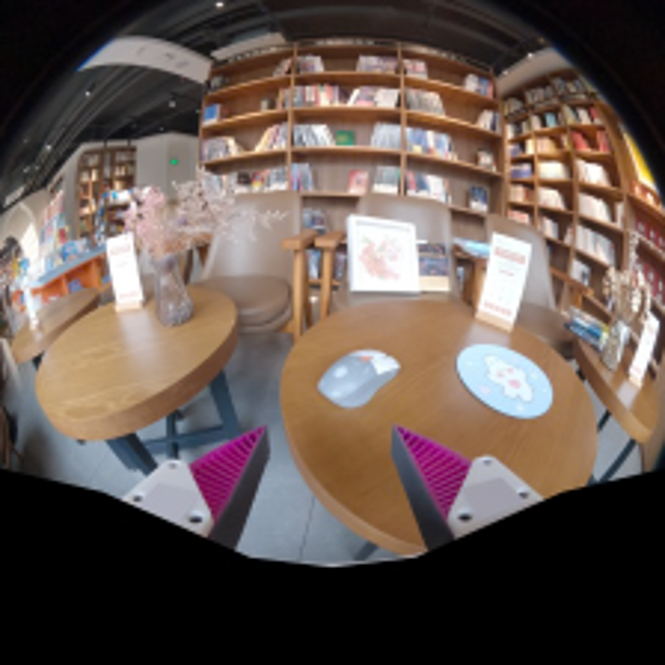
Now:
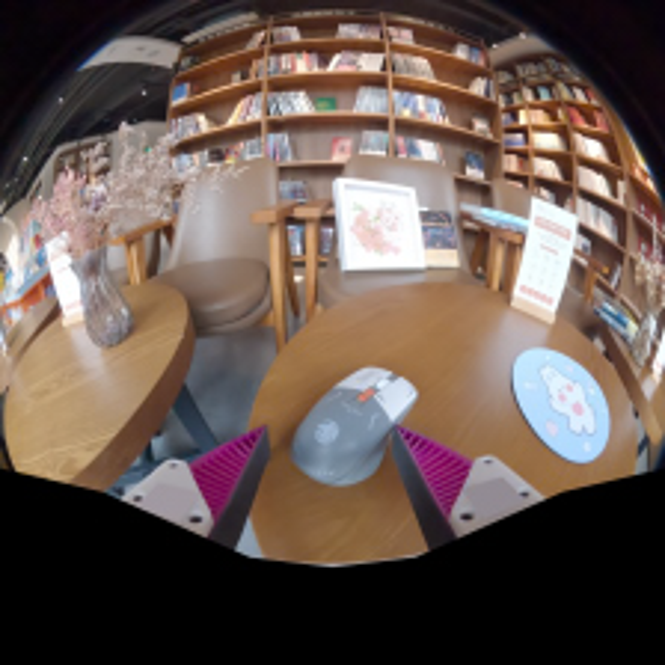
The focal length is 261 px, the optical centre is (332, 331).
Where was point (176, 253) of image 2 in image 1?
[209, 267]
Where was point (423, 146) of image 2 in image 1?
[431, 182]
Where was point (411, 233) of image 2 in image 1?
[409, 262]
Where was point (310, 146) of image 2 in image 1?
[329, 178]
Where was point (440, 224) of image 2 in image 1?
[436, 254]
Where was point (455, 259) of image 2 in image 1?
[446, 285]
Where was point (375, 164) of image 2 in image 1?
[384, 202]
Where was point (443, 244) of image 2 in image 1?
[437, 272]
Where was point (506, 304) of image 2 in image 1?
[471, 316]
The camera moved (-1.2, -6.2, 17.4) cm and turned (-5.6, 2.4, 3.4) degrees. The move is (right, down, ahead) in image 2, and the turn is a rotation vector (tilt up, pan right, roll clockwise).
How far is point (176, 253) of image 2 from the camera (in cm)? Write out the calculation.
In image 1: (209, 267)
Lens distortion: too large to triangulate
Estimated depth ≈ 92.2 cm
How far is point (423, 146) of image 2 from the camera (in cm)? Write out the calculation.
In image 1: (431, 182)
Lens distortion: too large to triangulate
Estimated depth ≈ 135.8 cm
